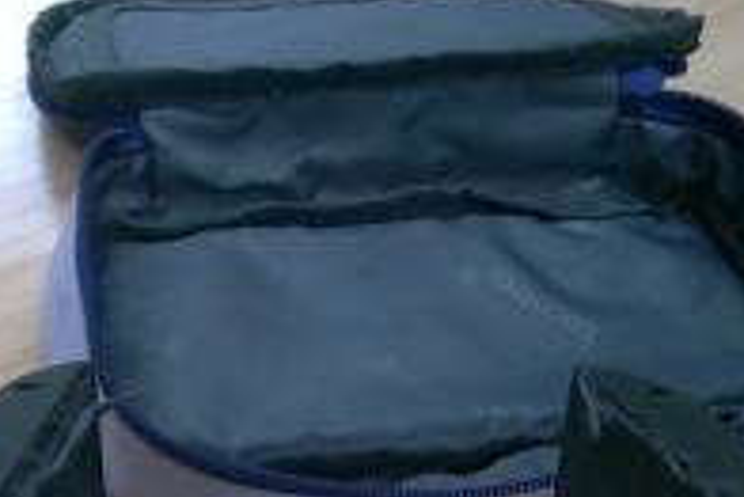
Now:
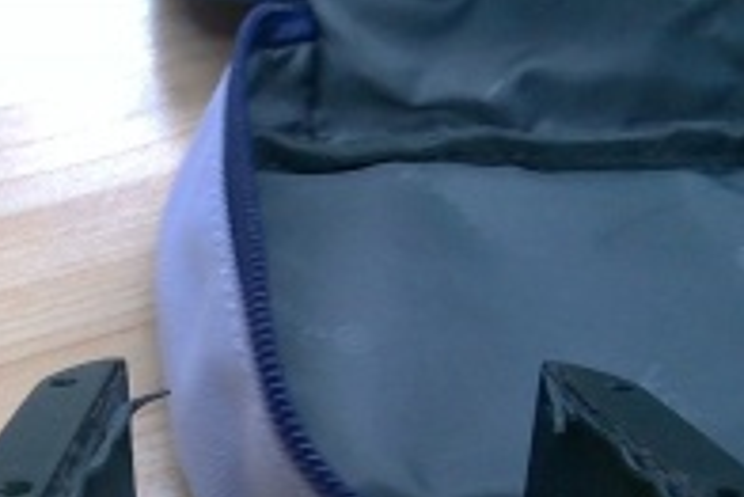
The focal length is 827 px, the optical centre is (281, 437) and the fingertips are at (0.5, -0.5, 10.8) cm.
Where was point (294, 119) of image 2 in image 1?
[140, 206]
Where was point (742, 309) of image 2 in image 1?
[459, 311]
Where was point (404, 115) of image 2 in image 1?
[220, 197]
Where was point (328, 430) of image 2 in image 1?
[158, 411]
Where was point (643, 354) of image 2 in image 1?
[387, 346]
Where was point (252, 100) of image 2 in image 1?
[104, 196]
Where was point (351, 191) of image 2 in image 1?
[180, 252]
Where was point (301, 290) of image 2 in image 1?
[144, 321]
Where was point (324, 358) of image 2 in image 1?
[157, 364]
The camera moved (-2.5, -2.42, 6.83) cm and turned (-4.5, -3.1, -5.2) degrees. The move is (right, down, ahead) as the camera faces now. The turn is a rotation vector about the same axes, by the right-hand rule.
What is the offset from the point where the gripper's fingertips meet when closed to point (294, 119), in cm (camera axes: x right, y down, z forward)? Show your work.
Match in image 1: (140, 206)
Lens distortion: small
Without the rotation = (140, 206) rotated by (4.5, 3.1, 5.2) degrees = (207, 126)
Disparity in x = 207 - 294 = -87 px
Pixels from centre = 207 - 281 = -74 px
Depth = (focal length * move right - pixels from centre * move ahead) / disparity = (827 * (-2.5) - (-74) * 6.83) / (-87) = (-2067.5 - (-505.42)) / (-87) = -1562.08 / (-87) = 18.0 cm
Right of the camera = (x - centre x) * depth / focal length = (294 - 281) * 18.0 / 827 = 0.3 cm
Down from the camera = (y - centre y) * depth / focal length = (119 - 437) * 18.0 / 827 = -6.9 cm
From the fingertips = (right, down, depth) - fingertips = (0.3, -6.9, 18.0) - (0.5, -0.5, 10.8) = (-0.2, -6.4, 7.2) cm
If I closed now, would that point be between the fingertips? no
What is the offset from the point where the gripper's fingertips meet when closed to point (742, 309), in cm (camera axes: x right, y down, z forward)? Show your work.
Match in image 1: (459, 311)
Lens distortion: small
Without the rotation = (459, 311) rotated by (4.5, 3.1, 5.2) degrees = (523, 261)
Disparity in x = 523 - 742 = -219 px
Pixels from centre = 523 - 281 = 242 px
Depth = (focal length * move right - pixels from centre * move ahead) / disparity = (827 * (-2.5) - 242 * 6.83) / (-219) = (-2067.5 - 1652.86) / (-219) = -3720.36 / (-219) = 17.0 cm
Right of the camera = (x - centre x) * depth / focal length = (742 - 281) * 17.0 / 827 = 9.5 cm
Down from the camera = (y - centre y) * depth / focal length = (309 - 437) * 17.0 / 827 = -2.6 cm
From the fingertips = (right, down, depth) - fingertips = (9.5, -2.6, 17.0) - (0.5, -0.5, 10.8) = (9.0, -2.1, 6.2) cm
If I closed now, would that point be between the fingertips? no
